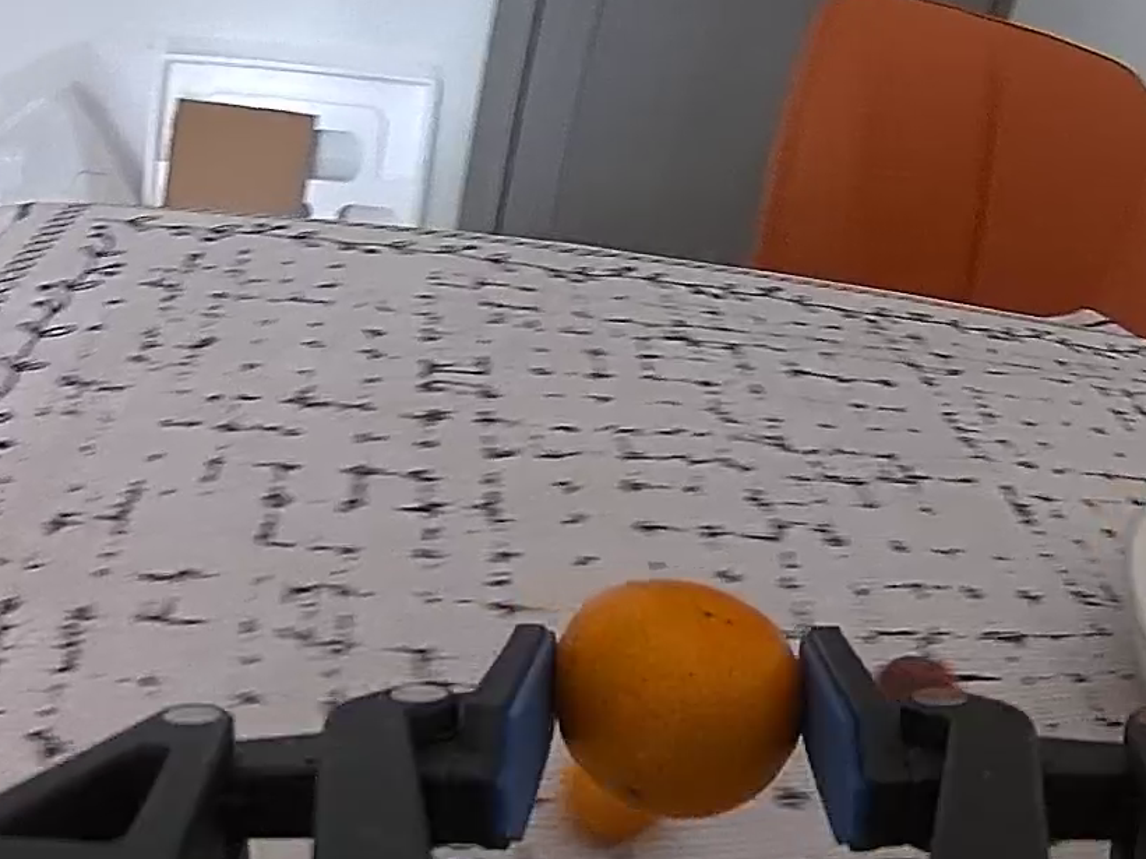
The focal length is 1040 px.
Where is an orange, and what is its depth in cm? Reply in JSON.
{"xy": [674, 683], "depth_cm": 12.9}
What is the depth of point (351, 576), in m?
0.27
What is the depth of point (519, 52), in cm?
159.6
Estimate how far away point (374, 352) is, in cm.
38.1
